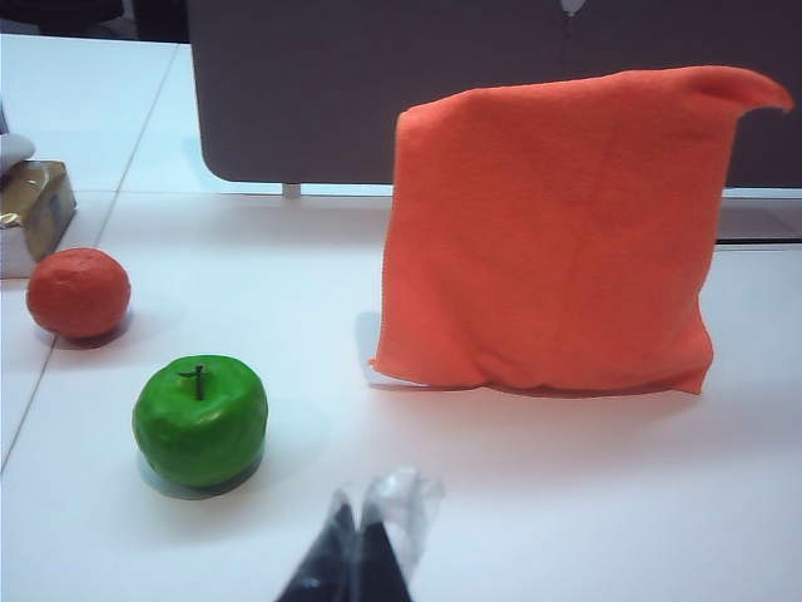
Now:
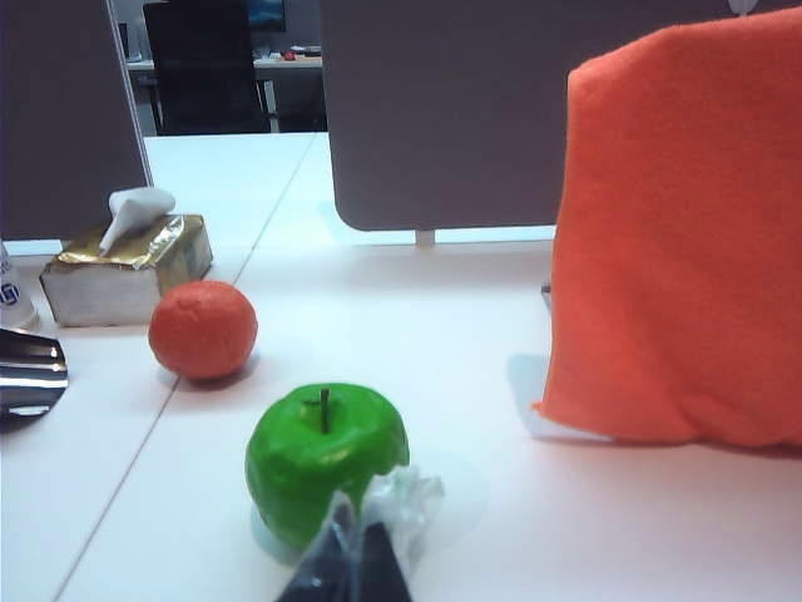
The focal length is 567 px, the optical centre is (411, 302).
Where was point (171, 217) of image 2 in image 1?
[31, 165]
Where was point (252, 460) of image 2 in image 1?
[140, 423]
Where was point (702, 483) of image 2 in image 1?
[485, 416]
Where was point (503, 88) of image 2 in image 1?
[363, 59]
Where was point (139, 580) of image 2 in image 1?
[47, 514]
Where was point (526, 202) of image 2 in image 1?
[384, 163]
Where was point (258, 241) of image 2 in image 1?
[122, 183]
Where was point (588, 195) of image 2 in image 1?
[410, 211]
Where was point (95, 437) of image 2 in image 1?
out of view
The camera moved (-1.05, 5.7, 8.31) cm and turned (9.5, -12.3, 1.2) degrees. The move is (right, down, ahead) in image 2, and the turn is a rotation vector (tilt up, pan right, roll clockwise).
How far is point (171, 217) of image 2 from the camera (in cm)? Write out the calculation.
In image 1: (31, 165)
Lens distortion: small
Without the rotation = (31, 165) rotated by (-9.5, 12.3, -1.2) degrees = (192, 277)
Disparity in y = 277 − 217 = 60 px
Pixels from centre = 277 − 302 = -25 px
Depth = (focal length × move down − pixels from centre × move ahead) / disparity = (567 × 5.7 − (-25) × 8.31) / 60 = (3231.9 − (-207.75)) / 60 = 3439.65 / 60 = 57.3 cm
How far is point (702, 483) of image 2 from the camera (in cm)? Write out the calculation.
In image 1: (485, 416)
Lens distortion: small
Without the rotation = (485, 416) rotated by (-9.5, 12.3, -1.2) degrees = (626, 525)
Disparity in x = 626 − 702 = -76 px
Pixels from centre = 626 − 411 = 215 px
Depth = (focal length × move right − pixels from centre × move ahead) / disparity = (567 × (-1.05) − 215 × 8.31) / (-76) = (-595.35 − 1786.65) / (-76) = -2382 / (-76) = 31.3 cm
